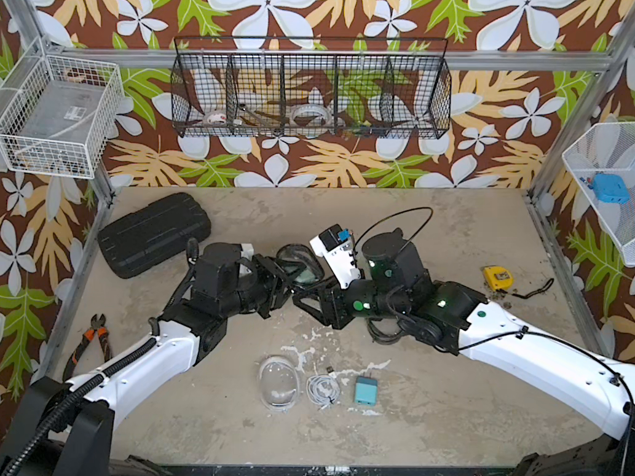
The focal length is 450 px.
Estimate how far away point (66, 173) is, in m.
0.82
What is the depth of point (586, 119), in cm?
106.3
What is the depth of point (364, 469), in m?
0.82
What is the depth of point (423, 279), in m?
0.60
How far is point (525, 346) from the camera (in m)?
0.50
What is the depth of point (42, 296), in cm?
97.4
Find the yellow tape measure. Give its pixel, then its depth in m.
(498, 279), 1.031 m
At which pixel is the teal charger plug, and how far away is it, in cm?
(366, 390), 87.3 cm
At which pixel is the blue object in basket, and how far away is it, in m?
(607, 187), 0.872 m
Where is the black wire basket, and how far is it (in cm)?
(232, 88), 98.5 cm
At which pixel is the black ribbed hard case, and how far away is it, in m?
(177, 220), 1.098 m
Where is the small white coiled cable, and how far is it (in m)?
(324, 390), 0.891 m
